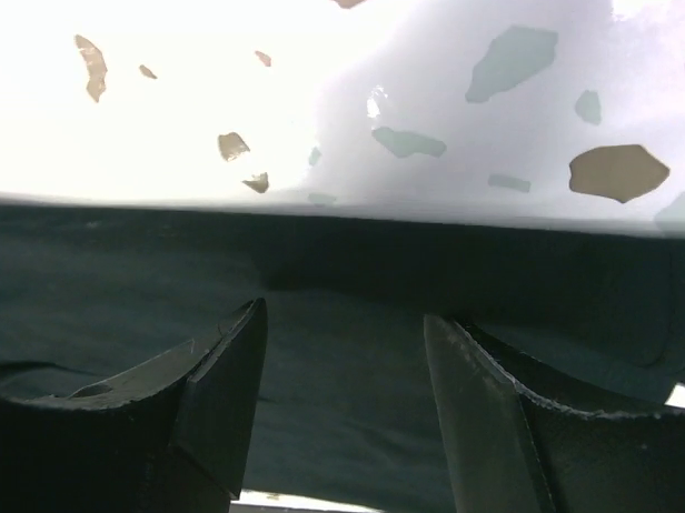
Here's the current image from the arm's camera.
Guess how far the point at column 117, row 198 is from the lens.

It's about 15.3 centimeters away.

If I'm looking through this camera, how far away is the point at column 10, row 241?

17.8 centimeters.

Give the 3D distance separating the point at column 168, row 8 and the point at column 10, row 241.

Close to 13.1 centimeters.

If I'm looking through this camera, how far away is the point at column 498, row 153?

I'd say 10.8 centimeters.

